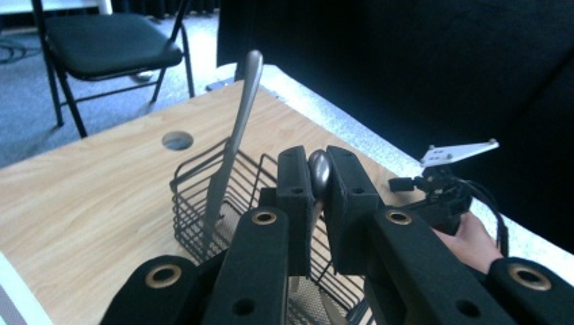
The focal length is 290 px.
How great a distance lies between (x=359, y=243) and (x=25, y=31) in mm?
2310

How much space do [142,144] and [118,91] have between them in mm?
977

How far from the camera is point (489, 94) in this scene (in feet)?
3.45

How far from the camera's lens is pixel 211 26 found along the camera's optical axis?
2.27 m

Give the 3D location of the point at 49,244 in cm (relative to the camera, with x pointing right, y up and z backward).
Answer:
(-26.4, -9.2, -32.4)

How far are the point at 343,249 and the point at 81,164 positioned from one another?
44.6cm

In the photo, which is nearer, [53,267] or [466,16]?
[53,267]

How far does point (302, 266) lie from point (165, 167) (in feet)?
1.32

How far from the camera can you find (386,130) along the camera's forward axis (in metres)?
1.38

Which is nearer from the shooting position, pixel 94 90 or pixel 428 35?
pixel 428 35

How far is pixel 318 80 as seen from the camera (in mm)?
1488

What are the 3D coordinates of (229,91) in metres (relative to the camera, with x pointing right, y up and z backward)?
(-0.119, 0.149, -0.620)

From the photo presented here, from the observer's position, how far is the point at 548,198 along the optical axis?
1.07 m

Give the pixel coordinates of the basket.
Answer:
[203, 195]

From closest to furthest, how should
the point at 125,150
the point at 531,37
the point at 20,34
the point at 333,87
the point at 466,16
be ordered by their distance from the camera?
1. the point at 125,150
2. the point at 531,37
3. the point at 466,16
4. the point at 333,87
5. the point at 20,34

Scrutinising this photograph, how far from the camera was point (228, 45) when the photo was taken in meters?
1.49

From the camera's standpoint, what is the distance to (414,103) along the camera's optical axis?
1236 mm

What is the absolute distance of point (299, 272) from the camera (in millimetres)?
83

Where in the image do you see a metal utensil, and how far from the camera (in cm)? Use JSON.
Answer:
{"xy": [318, 169], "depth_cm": 9.6}
